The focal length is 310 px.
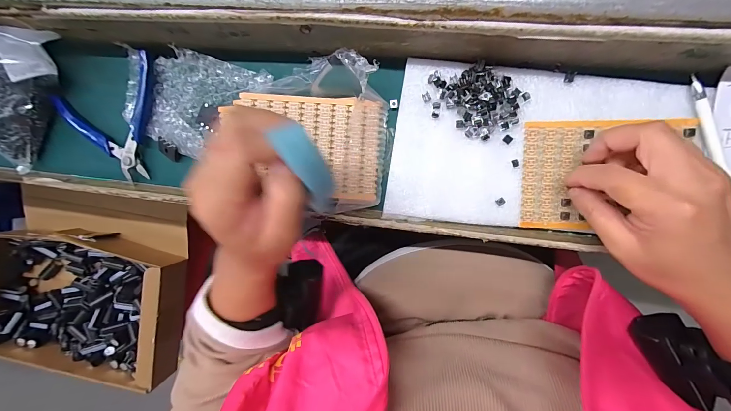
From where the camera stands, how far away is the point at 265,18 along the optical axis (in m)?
0.230

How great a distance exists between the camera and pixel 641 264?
199 millimetres

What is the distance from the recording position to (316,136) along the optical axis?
27.3 cm

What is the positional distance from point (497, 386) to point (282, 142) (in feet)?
0.661

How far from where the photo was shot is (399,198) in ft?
0.886

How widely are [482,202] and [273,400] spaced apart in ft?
0.695

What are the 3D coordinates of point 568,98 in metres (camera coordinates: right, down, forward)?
(0.161, -0.085, 0.248)

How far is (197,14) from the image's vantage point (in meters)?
0.237

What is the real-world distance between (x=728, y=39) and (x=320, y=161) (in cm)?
26.2

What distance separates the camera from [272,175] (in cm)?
16.9

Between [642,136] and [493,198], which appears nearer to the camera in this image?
[642,136]

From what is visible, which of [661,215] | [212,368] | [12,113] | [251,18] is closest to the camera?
[661,215]

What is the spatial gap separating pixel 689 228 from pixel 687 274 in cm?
3.2

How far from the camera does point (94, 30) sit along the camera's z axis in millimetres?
285

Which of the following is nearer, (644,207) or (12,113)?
(644,207)

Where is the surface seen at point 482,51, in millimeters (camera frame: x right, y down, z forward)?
(92, -120, 245)

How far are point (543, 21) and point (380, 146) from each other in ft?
0.467

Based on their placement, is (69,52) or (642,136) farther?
(69,52)

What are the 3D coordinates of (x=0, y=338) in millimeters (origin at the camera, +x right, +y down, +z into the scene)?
(-719, 263, 615)

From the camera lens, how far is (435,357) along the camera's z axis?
233 millimetres

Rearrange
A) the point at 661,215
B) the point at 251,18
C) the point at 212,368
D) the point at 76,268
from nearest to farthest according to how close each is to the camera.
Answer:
the point at 661,215 < the point at 251,18 < the point at 212,368 < the point at 76,268

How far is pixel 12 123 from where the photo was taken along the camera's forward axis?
0.313 meters

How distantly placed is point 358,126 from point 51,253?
681 millimetres
